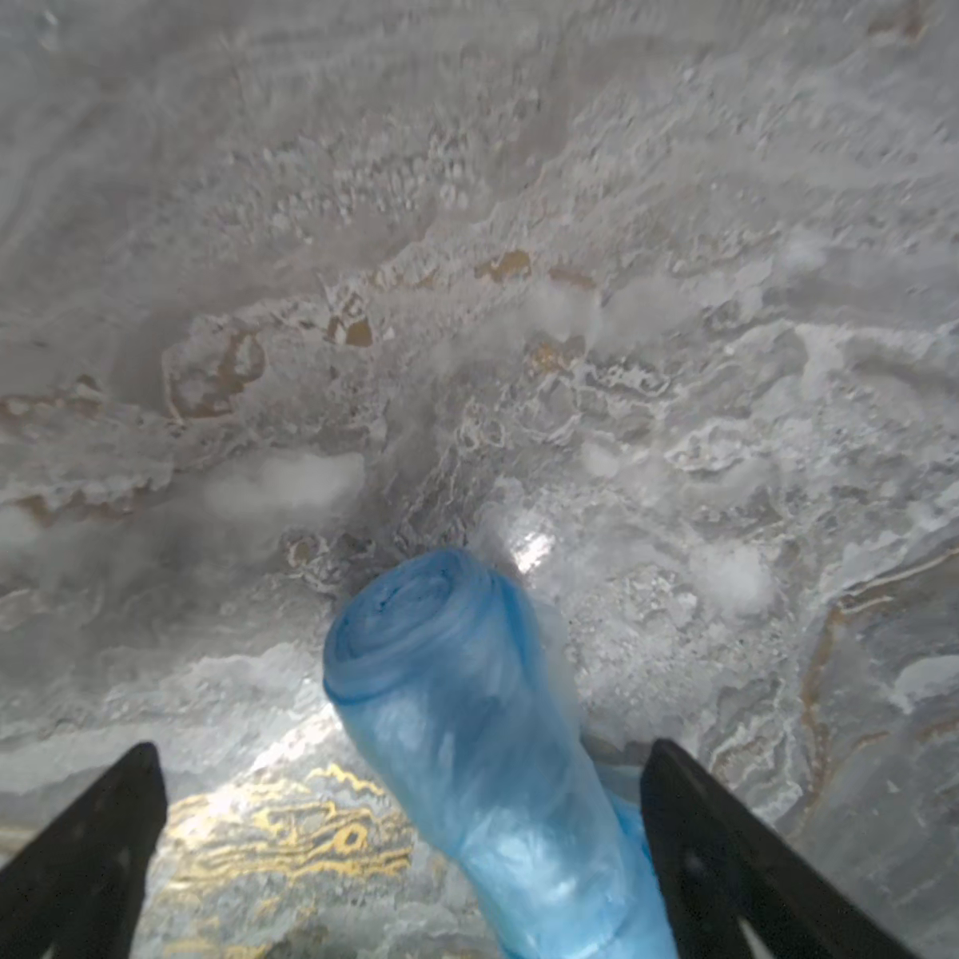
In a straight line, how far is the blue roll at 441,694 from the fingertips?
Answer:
approx. 1.4 centimeters
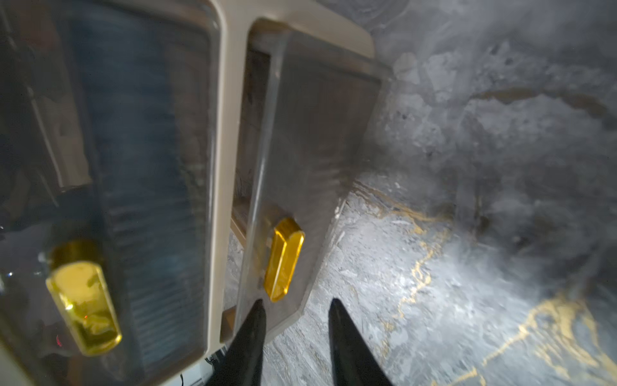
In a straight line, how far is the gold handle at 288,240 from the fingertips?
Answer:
approx. 3.0 centimeters
